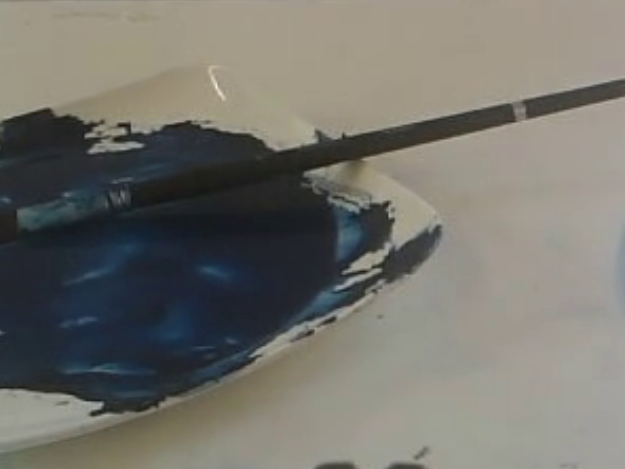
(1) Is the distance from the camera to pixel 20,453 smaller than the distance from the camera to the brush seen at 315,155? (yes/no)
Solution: yes
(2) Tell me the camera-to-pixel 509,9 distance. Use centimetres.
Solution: roughly 68.5cm
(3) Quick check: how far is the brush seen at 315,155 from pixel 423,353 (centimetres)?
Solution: roughly 12.9cm
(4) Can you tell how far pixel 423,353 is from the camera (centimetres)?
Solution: roughly 39.3cm
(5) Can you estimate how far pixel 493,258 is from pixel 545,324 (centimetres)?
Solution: roughly 4.9cm
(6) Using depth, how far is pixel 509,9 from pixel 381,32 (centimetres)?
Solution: roughly 9.1cm
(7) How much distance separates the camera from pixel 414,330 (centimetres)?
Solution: roughly 40.6cm
